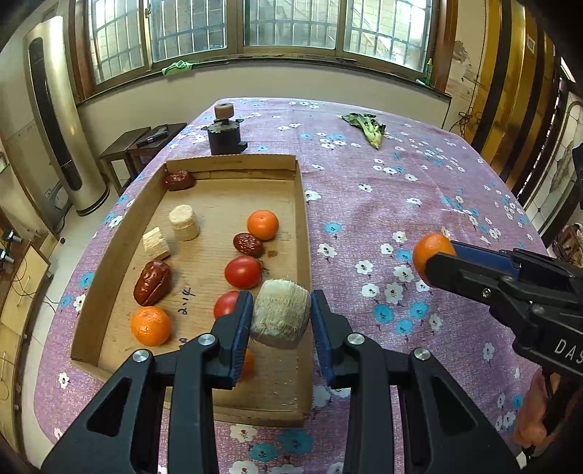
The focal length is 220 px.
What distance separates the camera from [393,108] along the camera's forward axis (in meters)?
1.092

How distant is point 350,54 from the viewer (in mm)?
953

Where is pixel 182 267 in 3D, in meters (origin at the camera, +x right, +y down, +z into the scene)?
(-0.103, 0.029, 0.218)

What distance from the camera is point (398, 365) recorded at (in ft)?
0.213

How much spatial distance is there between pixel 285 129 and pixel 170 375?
0.485 meters

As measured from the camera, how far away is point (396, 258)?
0.765 feet

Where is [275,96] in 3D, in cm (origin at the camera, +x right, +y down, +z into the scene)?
(-3.1, -84.1, 113.1)

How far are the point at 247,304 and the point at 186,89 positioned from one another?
4.880ft

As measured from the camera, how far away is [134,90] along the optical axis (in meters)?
1.040

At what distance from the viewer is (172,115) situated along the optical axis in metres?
1.215

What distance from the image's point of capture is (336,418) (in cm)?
13.0

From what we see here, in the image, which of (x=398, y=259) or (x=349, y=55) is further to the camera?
(x=349, y=55)

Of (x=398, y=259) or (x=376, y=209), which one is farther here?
(x=376, y=209)

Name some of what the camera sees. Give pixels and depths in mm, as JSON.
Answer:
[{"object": "tomatoes", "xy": [243, 272], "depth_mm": 190}, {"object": "cardboard tray", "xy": [304, 233], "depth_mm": 219}]

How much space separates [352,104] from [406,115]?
1.208 feet

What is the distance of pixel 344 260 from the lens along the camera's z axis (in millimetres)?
234

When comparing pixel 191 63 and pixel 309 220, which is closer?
pixel 309 220

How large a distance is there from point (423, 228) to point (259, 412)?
288 millimetres
